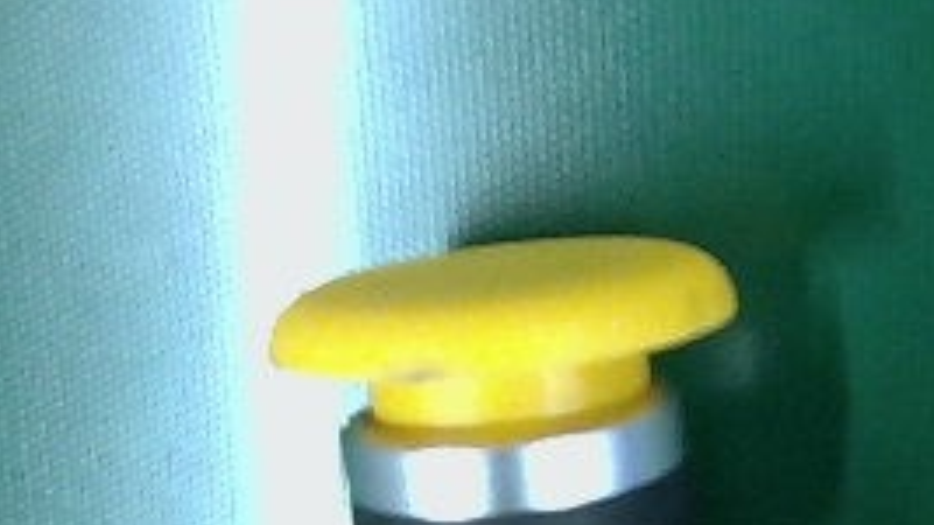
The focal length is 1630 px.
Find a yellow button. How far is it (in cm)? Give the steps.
Position in the image: (515, 337)
Edges: (297, 370), (733, 308)
Size in pixels = √((733 − 297)² + (370 − 308)²) = 440 px
Physical size ≈ 3.8 cm
Distance = focal length × physical size / size in pixels = 1630 × 3.8 / 440 = 14.1 cm
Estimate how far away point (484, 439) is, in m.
0.133
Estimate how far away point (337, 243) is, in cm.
15.9
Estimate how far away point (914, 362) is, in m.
0.149
